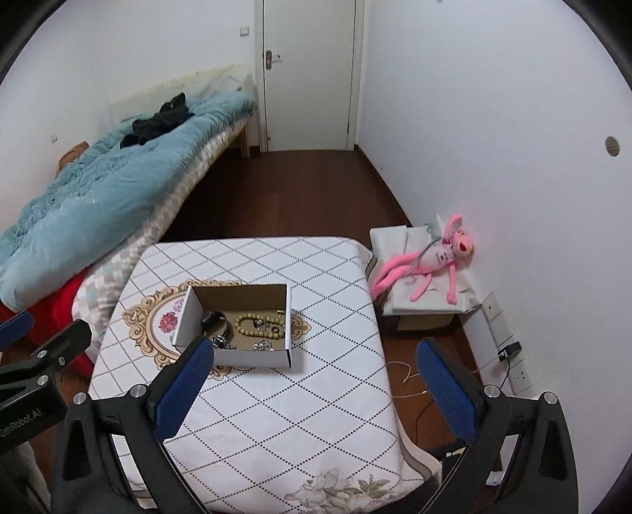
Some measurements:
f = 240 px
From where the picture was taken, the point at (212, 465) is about 9.6 inches away.
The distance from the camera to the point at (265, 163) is 77.6 inches.
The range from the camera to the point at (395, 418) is 12.5 inches.
